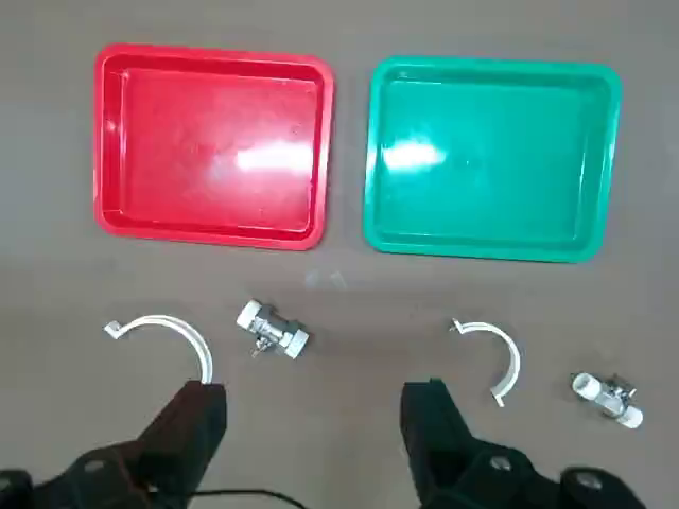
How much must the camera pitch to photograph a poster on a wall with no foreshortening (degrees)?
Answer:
83
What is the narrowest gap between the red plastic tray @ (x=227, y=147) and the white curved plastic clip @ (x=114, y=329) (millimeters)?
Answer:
117
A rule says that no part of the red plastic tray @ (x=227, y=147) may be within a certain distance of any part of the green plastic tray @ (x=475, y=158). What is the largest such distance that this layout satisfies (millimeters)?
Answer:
50
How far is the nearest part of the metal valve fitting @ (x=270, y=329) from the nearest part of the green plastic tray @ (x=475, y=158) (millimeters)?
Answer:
156
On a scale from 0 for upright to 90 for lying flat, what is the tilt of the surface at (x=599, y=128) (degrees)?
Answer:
29
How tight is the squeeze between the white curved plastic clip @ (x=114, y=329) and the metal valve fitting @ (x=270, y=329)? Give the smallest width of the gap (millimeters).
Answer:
71
